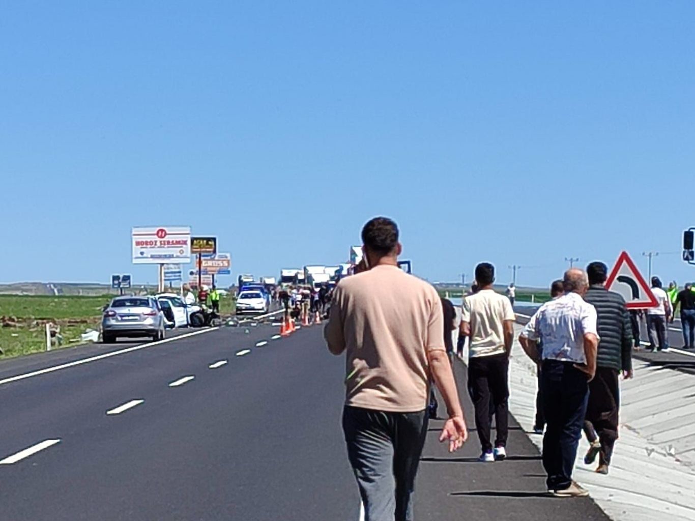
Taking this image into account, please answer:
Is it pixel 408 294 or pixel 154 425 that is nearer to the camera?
pixel 408 294

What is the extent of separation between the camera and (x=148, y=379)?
81.7 feet

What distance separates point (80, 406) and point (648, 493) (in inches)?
407

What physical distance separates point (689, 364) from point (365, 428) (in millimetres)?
20275

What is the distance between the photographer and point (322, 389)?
21953 mm

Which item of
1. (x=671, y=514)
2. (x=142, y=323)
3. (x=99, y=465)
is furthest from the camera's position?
(x=142, y=323)

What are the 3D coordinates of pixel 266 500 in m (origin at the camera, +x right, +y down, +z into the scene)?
(-0.66, 1.97, 10.60)

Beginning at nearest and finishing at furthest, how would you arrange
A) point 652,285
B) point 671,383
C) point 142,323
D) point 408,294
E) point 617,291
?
1. point 408,294
2. point 617,291
3. point 671,383
4. point 652,285
5. point 142,323

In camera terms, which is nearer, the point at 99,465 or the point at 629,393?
the point at 99,465

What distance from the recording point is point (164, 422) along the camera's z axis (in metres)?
16.8

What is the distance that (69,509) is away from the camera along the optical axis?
10.3 metres

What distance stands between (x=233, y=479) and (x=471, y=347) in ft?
8.86

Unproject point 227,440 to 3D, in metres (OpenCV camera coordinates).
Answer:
(-1.36, 2.05, 14.70)

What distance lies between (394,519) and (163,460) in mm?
6503

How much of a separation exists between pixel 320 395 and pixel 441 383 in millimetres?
13840

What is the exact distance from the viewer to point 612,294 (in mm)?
11539

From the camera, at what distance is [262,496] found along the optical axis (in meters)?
10.8

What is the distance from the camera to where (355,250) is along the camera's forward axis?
1469 inches

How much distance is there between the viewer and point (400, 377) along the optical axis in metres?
6.91

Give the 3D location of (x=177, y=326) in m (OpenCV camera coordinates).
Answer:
(-7.66, 3.00, 58.50)

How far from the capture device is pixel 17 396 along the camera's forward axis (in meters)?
21.4

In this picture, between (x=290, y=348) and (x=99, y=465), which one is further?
(x=290, y=348)

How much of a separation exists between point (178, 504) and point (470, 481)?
2764 mm
